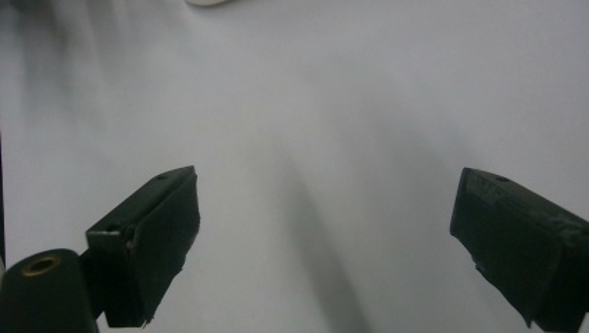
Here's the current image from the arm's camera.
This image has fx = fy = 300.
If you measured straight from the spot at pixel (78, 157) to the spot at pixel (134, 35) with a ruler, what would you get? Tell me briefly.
That's roughly 4.4 inches.
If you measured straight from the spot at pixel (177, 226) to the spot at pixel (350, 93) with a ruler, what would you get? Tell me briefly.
That's roughly 6.8 inches.
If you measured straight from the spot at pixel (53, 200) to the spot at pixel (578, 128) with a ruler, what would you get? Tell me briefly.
That's roughly 13.8 inches.
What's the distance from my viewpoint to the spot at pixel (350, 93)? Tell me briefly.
About 8.5 inches from the camera.
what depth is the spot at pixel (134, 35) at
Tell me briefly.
I'd estimate 9.9 inches.
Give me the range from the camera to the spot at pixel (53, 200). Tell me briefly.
Depth: 8.0 inches.
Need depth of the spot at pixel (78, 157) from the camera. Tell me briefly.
About 8.4 inches.
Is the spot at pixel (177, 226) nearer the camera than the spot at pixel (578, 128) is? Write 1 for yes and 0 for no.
1
